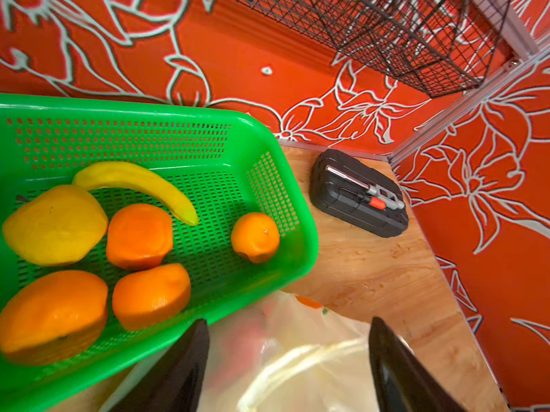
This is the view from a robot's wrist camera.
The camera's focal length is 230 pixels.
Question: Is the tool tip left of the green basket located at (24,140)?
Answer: Nope

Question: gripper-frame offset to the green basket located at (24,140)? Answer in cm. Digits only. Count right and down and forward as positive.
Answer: [-28.4, -2.7, 19.4]

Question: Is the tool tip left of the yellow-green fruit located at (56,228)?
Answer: Nope

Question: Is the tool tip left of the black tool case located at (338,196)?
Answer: Yep

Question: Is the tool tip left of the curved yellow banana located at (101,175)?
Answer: Nope

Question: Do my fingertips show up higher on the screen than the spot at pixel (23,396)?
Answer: Yep

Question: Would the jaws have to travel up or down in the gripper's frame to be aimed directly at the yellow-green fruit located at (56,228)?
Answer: down

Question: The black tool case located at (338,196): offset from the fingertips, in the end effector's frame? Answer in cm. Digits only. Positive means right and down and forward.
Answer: [10.7, 11.8, 35.6]

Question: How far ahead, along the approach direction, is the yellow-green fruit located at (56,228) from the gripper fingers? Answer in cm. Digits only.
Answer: 12.5

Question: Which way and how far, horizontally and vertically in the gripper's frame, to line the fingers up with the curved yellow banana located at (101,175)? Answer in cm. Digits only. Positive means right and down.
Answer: [-23.4, 2.0]

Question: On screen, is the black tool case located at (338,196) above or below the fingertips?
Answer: Above

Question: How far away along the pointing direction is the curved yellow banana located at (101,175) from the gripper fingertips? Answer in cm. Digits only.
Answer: 21.9

